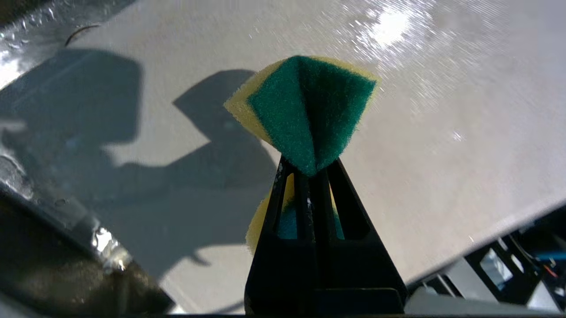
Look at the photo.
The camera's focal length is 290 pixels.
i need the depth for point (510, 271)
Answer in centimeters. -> 52.1 cm
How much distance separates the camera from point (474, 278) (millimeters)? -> 483 mm
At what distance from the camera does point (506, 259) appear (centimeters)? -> 52.3 cm
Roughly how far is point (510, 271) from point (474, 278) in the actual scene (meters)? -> 0.100 m
